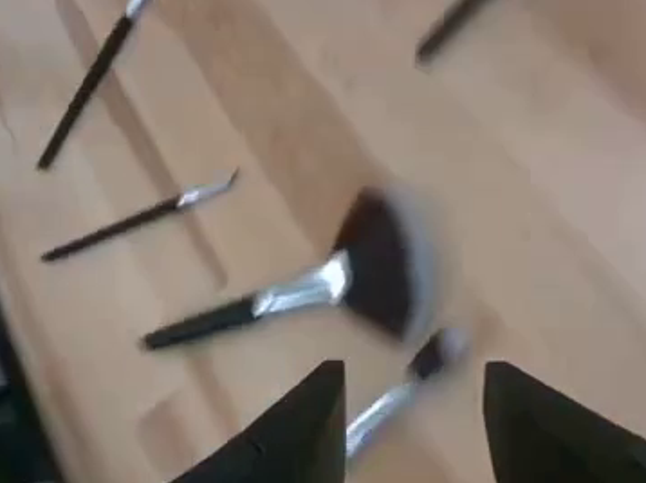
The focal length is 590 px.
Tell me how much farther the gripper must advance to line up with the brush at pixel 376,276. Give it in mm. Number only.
138
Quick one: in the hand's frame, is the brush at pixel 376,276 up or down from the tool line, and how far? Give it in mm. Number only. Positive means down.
30
